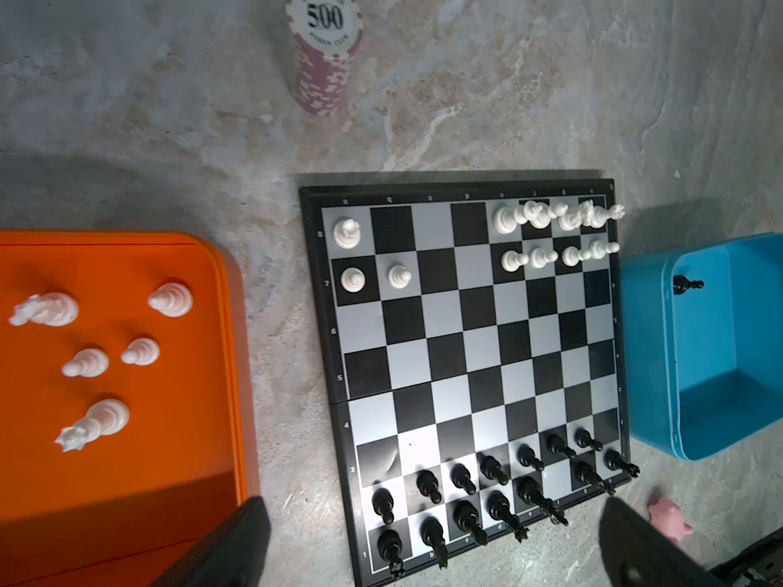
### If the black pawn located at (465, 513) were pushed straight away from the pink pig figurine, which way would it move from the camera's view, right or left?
left

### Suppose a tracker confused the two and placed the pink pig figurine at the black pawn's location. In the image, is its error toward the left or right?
left

